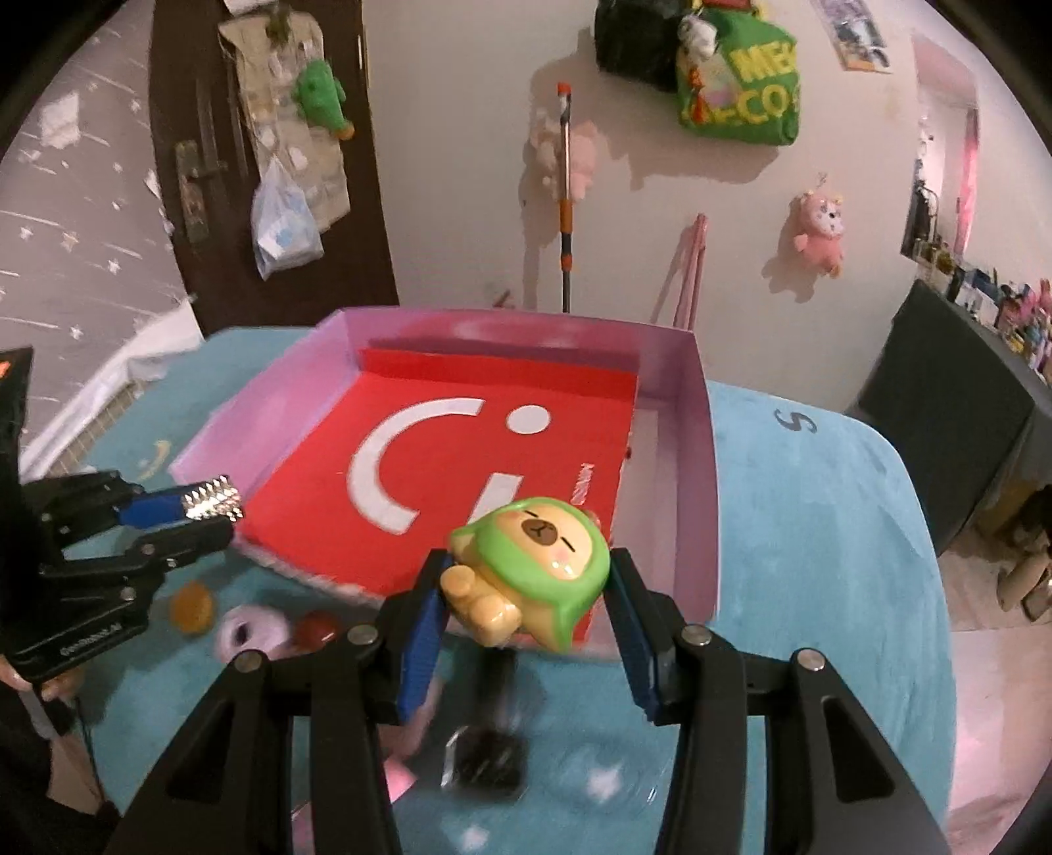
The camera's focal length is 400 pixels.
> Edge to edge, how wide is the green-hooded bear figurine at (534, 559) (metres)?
0.041 metres
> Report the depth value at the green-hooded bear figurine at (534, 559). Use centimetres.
9.9 centimetres
